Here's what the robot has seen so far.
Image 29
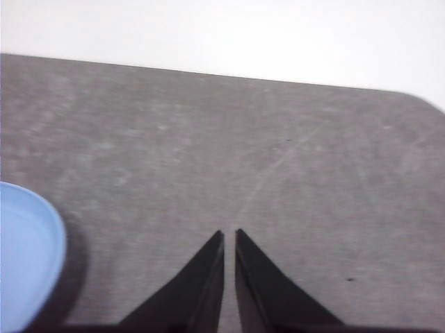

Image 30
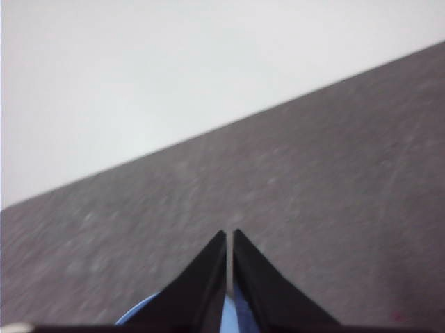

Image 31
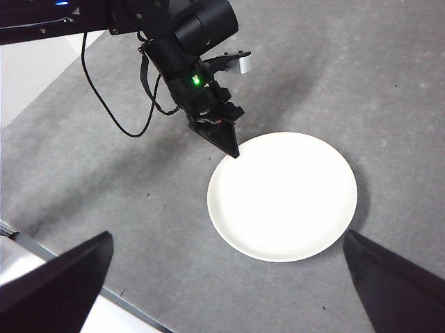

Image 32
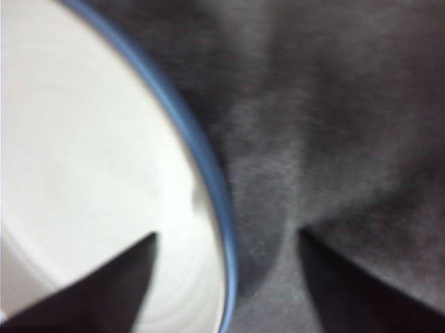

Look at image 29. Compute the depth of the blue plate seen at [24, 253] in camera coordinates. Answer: Estimated at 0.243 meters.
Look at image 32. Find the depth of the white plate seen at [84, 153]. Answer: That's 0.154 meters.
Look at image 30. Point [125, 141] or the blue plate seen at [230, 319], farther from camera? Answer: Point [125, 141].
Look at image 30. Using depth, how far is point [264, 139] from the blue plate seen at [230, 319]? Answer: Just about 0.362 meters.
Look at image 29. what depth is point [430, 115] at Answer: Point [430, 115] sits about 0.626 meters away.
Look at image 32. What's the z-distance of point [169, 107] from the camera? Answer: About 0.115 meters from the camera.
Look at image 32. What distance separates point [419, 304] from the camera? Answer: Looks like 0.072 meters.
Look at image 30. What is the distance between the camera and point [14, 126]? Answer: Maybe 0.760 meters.
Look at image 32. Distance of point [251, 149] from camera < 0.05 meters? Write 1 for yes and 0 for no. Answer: 0
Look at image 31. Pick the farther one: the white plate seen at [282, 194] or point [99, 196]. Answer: Farther: point [99, 196]
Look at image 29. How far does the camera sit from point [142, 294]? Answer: Estimated at 0.230 meters.
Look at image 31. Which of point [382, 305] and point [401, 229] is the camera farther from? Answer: It's point [401, 229].
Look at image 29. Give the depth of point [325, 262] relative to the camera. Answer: Around 0.276 meters.
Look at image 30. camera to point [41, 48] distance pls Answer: 0.657 meters from the camera.
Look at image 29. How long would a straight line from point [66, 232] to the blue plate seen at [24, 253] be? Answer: Estimated: 0.036 meters.
